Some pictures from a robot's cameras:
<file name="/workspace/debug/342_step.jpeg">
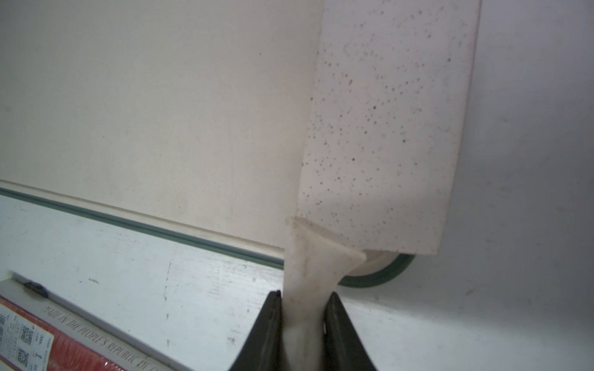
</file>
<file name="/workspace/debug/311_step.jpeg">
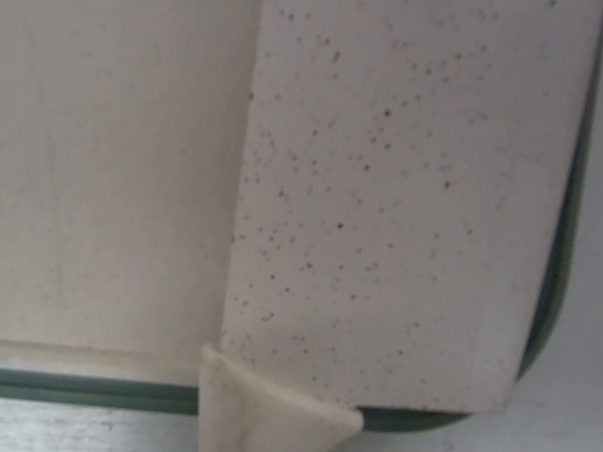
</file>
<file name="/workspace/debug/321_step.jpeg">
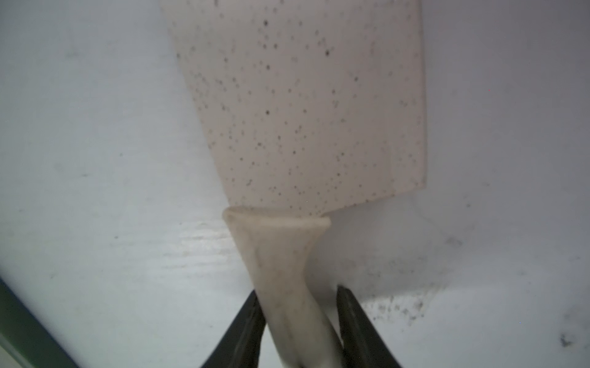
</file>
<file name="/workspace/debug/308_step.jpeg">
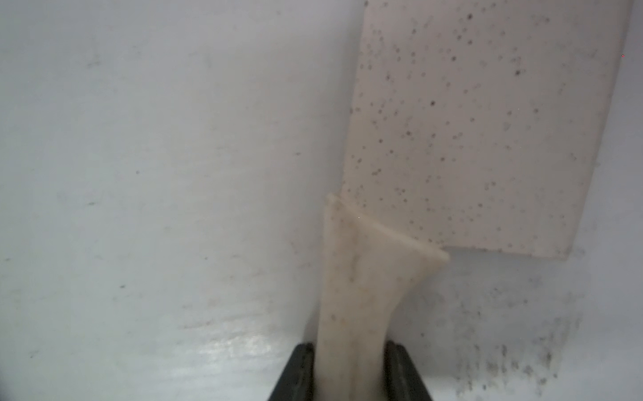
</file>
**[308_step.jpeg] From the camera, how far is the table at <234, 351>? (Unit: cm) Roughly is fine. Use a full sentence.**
The table at <234, 351> appears at a camera distance of 10 cm.

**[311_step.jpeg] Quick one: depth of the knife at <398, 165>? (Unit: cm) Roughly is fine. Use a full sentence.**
The range from the camera to the knife at <398, 165> is 9 cm.

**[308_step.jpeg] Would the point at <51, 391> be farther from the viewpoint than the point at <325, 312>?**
Yes

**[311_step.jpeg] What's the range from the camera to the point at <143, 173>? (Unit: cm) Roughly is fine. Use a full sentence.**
Relative to the camera, the point at <143, 173> sits at a depth of 9 cm.

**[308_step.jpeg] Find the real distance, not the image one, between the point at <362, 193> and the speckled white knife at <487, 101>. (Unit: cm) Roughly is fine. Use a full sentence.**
The actual distance between the point at <362, 193> and the speckled white knife at <487, 101> is close to 4 cm.

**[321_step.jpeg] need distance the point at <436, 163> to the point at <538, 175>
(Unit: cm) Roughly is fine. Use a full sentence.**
The real-world distance between the point at <436, 163> and the point at <538, 175> is approximately 3 cm.

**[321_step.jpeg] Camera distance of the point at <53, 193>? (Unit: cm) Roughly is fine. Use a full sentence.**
The point at <53, 193> sits 7 cm from the camera.

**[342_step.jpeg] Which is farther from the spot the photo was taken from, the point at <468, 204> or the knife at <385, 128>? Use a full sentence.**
Of the point at <468, 204> and the knife at <385, 128>, the one with the larger depth is the point at <468, 204>.

